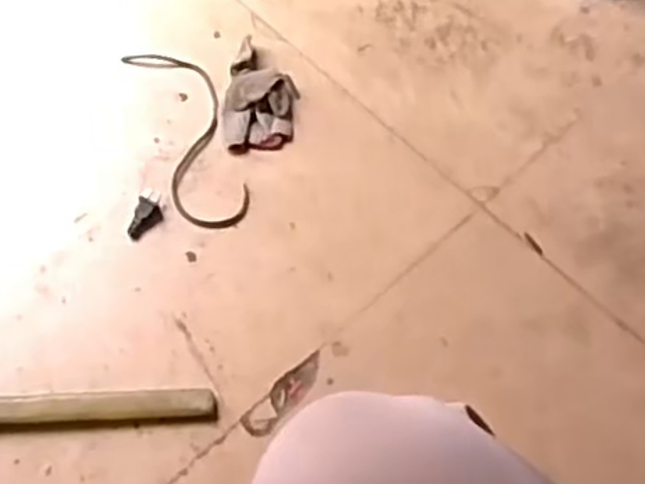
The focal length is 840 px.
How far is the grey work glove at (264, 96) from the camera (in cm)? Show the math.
Opposite edges: (250, 38), (233, 153)
Real size ≈ 14.4 cm
Apparent size = √((250 - 233)² + (153 - 38)²) = 116 px
Depth = focal length × real size / apparent size = 840 × 14.4 / 116 = 104.3 cm
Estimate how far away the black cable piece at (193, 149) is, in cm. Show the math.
Opposite edges: (162, 53), (224, 230)
Real size ≈ 22.7 cm
Apparent size = √((224 - 162)² + (230 - 53)²) = 188 px
Depth = focal length × real size / apparent size = 840 × 22.7 / 188 = 101.4 cm
